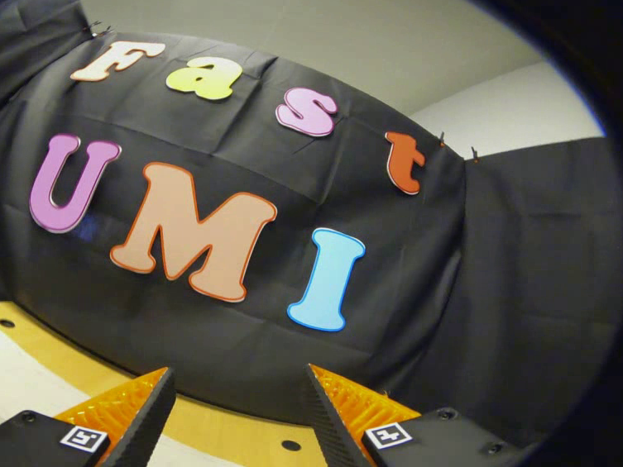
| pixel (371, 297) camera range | 758 millimeters. |
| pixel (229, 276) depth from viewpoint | 640 millimeters. |
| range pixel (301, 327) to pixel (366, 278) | 250 millimeters. |
